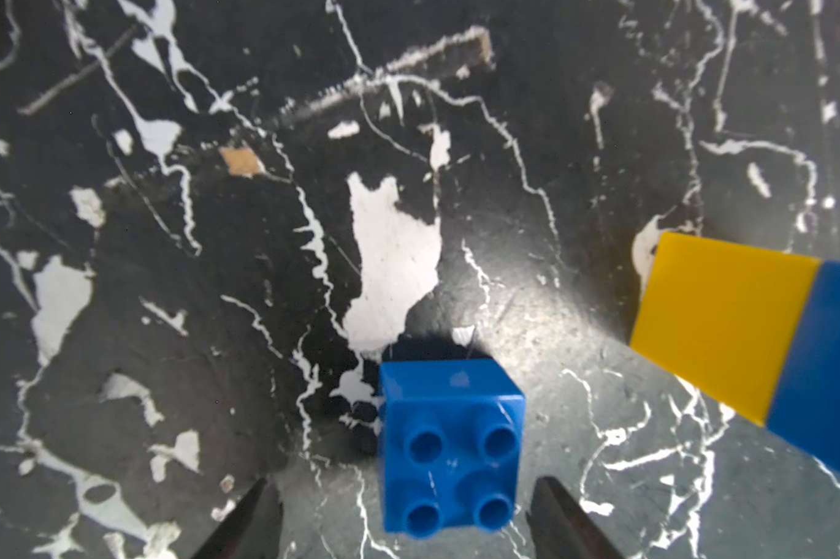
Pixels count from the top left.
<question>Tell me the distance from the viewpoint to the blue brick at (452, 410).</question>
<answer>89 mm</answer>
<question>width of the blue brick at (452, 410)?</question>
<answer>30 mm</answer>
